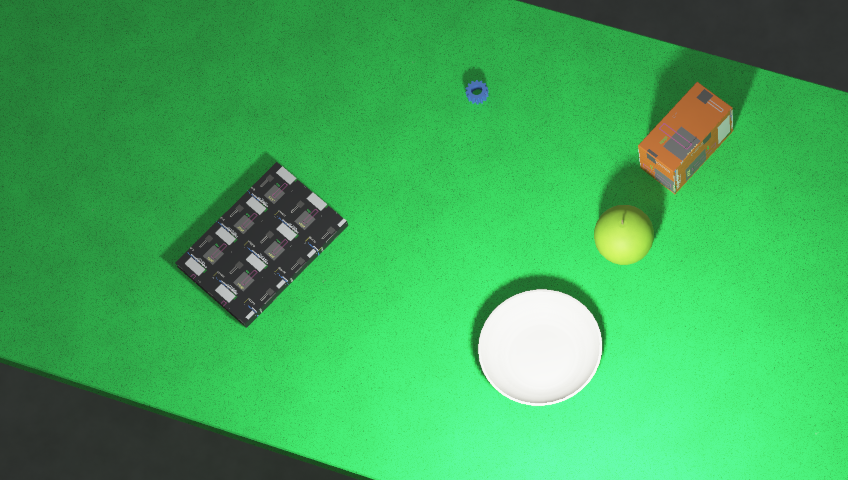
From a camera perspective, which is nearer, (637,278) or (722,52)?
(637,278)

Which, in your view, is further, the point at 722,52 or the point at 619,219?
the point at 722,52

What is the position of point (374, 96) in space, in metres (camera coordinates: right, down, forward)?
(-0.070, -0.202, 3.913)

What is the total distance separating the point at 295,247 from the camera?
3820 millimetres

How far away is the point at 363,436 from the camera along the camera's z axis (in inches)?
146.33

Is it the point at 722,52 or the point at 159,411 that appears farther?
the point at 722,52

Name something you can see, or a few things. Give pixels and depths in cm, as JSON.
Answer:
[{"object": "bowl", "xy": [540, 347], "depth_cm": 373.3}, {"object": "box", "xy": [686, 137], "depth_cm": 374.8}]

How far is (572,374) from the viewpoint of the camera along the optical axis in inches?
146.02

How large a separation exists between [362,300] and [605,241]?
345 millimetres

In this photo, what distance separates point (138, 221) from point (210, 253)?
0.404 ft

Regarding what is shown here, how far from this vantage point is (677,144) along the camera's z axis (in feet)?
12.29

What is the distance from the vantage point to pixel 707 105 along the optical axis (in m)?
3.76

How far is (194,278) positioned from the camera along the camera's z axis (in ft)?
12.53

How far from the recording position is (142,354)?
3.80 metres

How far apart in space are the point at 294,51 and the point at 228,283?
368 mm

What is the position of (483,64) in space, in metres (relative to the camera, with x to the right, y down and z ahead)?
(0.084, -0.247, 3.913)

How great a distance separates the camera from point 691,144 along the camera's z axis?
3744 millimetres

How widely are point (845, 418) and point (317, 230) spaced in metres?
0.76
